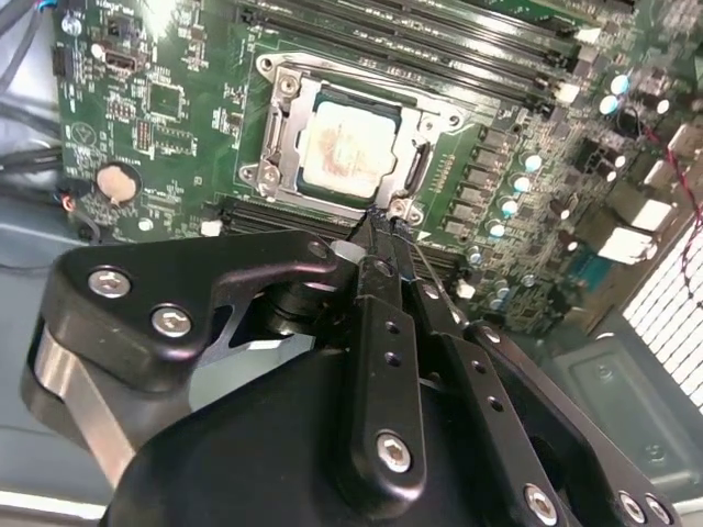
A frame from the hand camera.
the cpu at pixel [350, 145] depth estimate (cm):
21
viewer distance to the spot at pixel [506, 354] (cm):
11
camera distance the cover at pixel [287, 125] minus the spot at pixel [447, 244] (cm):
-4
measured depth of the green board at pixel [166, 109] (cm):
21
